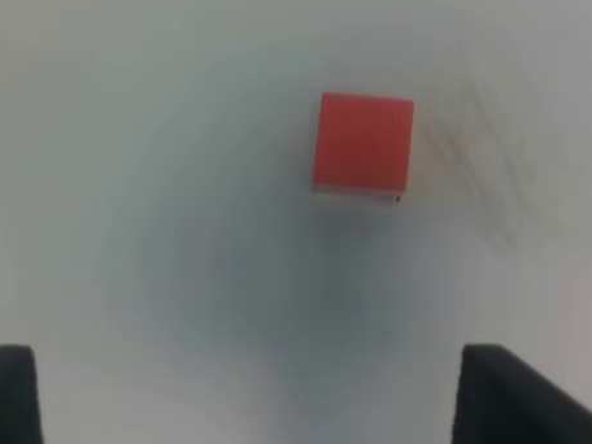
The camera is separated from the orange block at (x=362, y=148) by 0.354 m.
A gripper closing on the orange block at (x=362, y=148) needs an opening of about 0.041 m.
